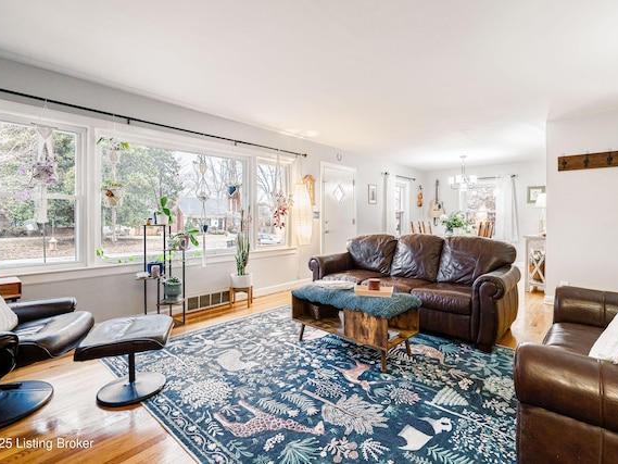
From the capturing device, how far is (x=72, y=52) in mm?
2606

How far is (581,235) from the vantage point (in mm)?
3903

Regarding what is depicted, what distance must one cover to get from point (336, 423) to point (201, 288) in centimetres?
271

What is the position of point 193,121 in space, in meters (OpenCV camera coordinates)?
(-1.37, -1.33, 3.89)

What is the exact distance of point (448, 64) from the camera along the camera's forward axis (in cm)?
264

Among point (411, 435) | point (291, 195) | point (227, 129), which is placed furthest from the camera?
point (291, 195)

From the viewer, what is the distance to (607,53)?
2.39 metres

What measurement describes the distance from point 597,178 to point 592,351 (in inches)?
144

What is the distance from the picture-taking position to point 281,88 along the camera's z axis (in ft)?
10.5

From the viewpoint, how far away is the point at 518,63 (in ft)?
8.47

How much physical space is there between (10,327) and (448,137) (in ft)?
17.7

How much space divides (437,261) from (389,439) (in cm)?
235

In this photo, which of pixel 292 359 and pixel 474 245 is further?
pixel 474 245

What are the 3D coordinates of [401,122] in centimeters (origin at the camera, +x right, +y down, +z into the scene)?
(124, -147, 425)

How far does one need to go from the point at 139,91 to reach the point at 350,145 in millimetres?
3328

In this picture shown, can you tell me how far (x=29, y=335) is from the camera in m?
1.92

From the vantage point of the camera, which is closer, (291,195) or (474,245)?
(474,245)

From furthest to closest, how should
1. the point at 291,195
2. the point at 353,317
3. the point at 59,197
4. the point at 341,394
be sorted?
the point at 291,195 → the point at 59,197 → the point at 353,317 → the point at 341,394

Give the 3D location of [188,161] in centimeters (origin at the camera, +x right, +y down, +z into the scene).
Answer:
(-147, -86, 398)

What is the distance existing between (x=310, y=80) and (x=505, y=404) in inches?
115

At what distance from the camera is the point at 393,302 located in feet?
7.56

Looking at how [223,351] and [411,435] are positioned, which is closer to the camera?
[411,435]

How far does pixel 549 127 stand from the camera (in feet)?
13.4
